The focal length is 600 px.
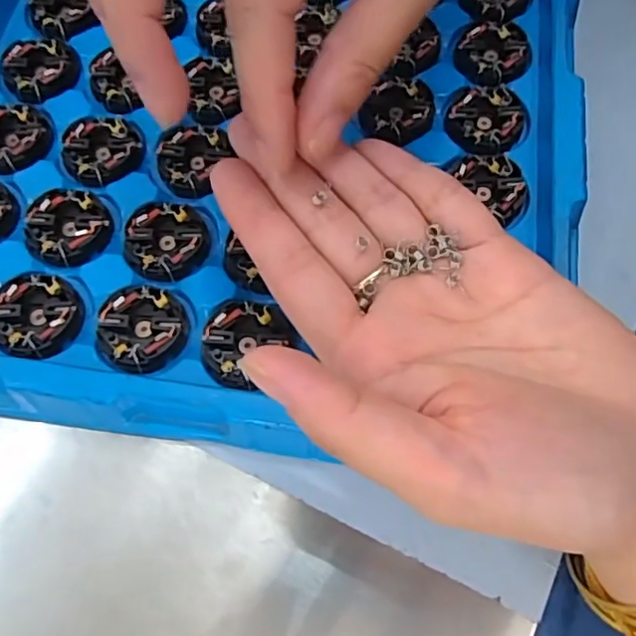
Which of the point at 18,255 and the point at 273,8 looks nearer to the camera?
the point at 273,8

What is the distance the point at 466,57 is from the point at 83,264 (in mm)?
188

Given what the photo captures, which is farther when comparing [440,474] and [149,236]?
[149,236]

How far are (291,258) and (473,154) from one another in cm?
11.4

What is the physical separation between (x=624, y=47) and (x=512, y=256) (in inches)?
7.31

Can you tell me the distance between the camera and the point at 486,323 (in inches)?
6.94

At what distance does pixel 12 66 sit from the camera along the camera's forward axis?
26.6 cm

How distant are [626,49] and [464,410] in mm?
241

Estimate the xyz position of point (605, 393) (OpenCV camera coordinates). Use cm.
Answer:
(7.7, 2.0, 15.9)

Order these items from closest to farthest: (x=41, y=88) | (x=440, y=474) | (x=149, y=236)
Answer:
(x=440, y=474) < (x=149, y=236) < (x=41, y=88)

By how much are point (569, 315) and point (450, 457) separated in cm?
6.4

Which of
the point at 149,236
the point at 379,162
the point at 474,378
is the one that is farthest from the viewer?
the point at 149,236

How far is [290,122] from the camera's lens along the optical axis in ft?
0.539

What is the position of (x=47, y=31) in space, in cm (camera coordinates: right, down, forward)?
(-12.5, -13.2, 27.8)

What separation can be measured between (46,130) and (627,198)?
250 mm

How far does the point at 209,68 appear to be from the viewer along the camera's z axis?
0.871 feet

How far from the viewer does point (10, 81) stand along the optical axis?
264 millimetres

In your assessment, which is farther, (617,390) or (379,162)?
(379,162)

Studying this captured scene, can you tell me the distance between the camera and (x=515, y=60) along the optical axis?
0.868 ft

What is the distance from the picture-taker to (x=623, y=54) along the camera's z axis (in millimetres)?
292

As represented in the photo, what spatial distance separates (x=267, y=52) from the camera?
15.4 centimetres

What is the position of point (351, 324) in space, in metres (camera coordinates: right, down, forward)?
(0.010, 0.002, 0.173)

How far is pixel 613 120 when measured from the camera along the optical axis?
278 mm
